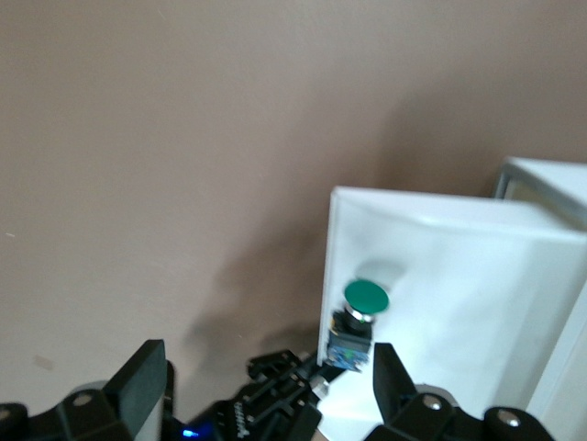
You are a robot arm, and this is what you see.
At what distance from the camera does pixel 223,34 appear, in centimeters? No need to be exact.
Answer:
About 31 cm
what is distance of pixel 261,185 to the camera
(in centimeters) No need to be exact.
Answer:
About 37 cm
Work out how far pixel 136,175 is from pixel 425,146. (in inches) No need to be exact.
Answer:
About 12 in
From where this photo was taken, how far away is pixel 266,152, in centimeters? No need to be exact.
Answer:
About 35 cm
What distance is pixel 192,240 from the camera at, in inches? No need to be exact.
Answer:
About 16 in
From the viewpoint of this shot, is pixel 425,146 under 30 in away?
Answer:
Yes
